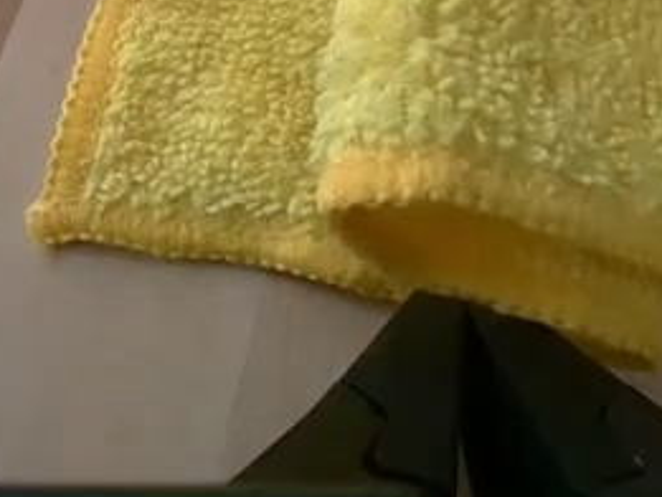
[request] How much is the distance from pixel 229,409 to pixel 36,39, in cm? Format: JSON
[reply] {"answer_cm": 5.2}
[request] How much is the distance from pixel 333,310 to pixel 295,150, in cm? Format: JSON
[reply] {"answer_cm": 2.1}
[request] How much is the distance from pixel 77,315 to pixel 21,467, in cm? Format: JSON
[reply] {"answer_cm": 1.7}
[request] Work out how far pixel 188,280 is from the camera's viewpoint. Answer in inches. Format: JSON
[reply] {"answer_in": 3.9}
